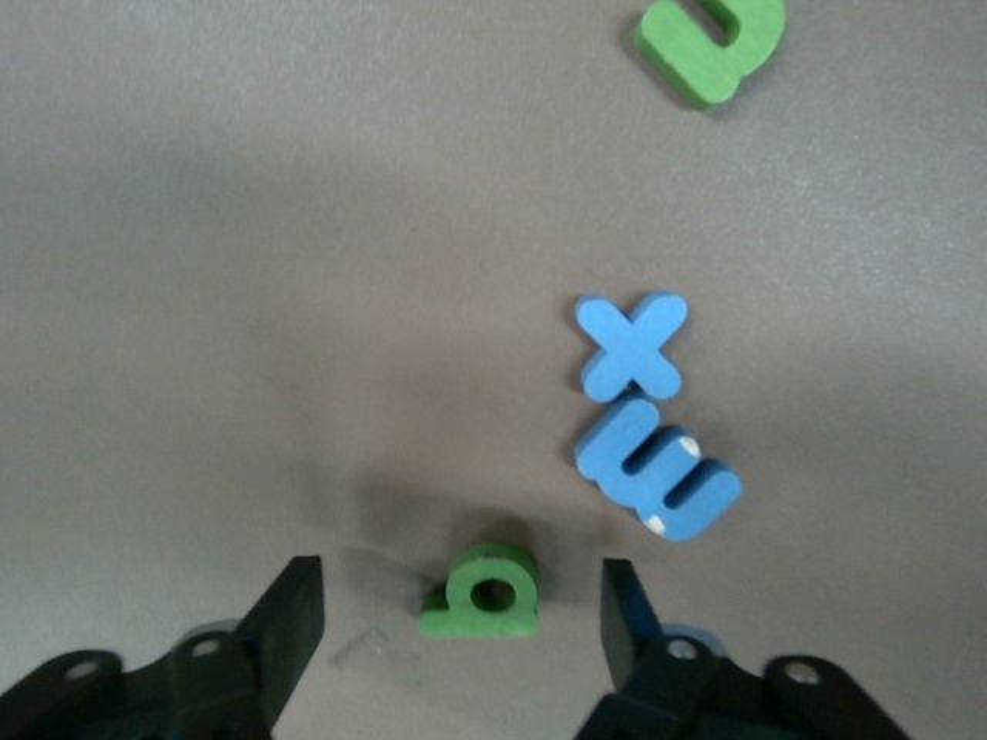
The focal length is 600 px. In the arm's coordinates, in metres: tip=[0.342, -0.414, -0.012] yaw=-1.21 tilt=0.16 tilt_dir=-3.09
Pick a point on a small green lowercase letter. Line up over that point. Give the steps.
Small green lowercase letter: pixel (485, 594)
Going straight down, the gripper lands at: (461, 602)
Offset right in the image ≈ 0.007 m
Offset up in the image ≈ 0.004 m
Image right, in the arm's axes = (cos(yaw), sin(yaw)) = (cos(-1.21), sin(-1.21)) = (0.353, -0.936)
Image up, in the arm's axes = (-sin(yaw), cos(yaw)) = (0.936, 0.353)
Move = offset right × image right + offset up × image up = 0.007 × (0.353, -0.936) + 0.004 × (0.936, 0.353) = (0.006, -0.005) m
New position = tip + move = (0.342, -0.414) + (0.006, -0.005) = (0.348, -0.419) m
Distance to move = √(0.006² + (-0.005)²) = 0.008 m
Lined up before the move (within 0.02 m)? 0.008 < 0.02, so yes
